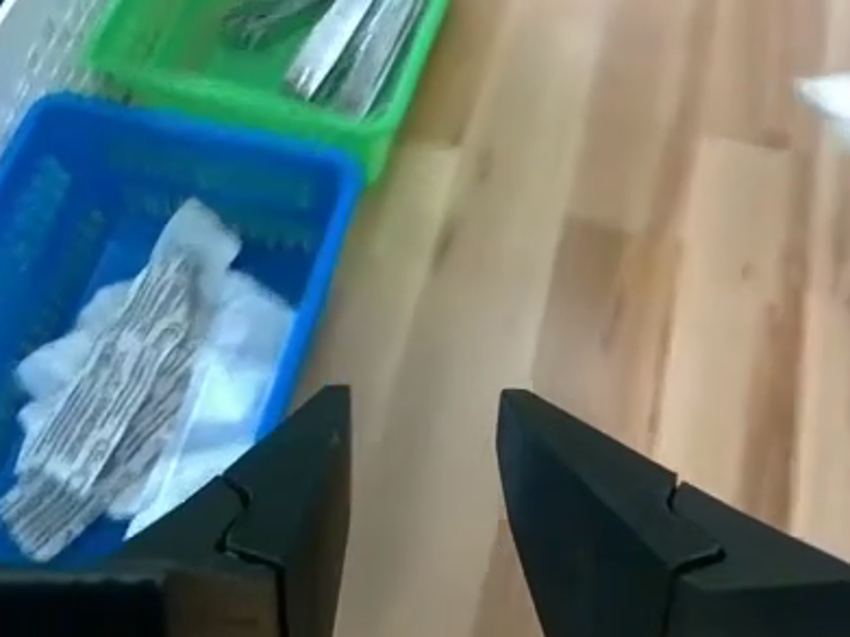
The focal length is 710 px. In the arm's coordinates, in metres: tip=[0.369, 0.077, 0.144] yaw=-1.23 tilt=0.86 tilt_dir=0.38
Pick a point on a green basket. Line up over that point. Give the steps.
Green basket: pixel (164, 53)
Going straight down, the gripper lands at: (418, 570)
Offset right in the picture ≈ -0.090 m
Offset up in the picture ≈ 0.180 m
Picture right, in the arm's axes = (cos(yaw), sin(yaw)) = (cos(-1.23), sin(-1.23)) = (0.334, -0.942)
Picture up, in the arm's axes = (-sin(yaw), cos(yaw)) = (0.942, 0.334)
Move = offset right × picture right + offset up × picture up = -0.090 × (0.334, -0.942) + 0.180 × (0.942, 0.334) = (0.139, 0.145) m
New position = tip + move = (0.369, 0.077) + (0.139, 0.145) = (0.508, 0.222) m
Distance to move = √(0.139² + 0.145²) = 0.201 m
Lined up before moving (within 0.02 m)? 0.201 ≥ 0.02, so no
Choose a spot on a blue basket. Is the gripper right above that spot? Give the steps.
Blue basket: pixel (105, 161)
Going straight down, the gripper lands at: (418, 570)
Offset right in the picture ≈ -0.104 m
Offset up in the picture ≈ 0.128 m
Picture right, in the arm's axes = (cos(yaw), sin(yaw)) = (cos(-1.23), sin(-1.23)) = (0.334, -0.942)
Picture up, in the arm's axes = (-sin(yaw), cos(yaw)) = (0.942, 0.334)
Move = offset right × picture right + offset up × picture up = -0.104 × (0.334, -0.942) + 0.128 × (0.942, 0.334) = (0.086, 0.141) m
New position = tip + move = (0.369, 0.077) + (0.086, 0.141) = (0.455, 0.218) m
Distance to move = √(0.086² + 0.141²) = 0.165 m
Lined up (within 0.02 m)? 0.165 ≥ 0.02, so no
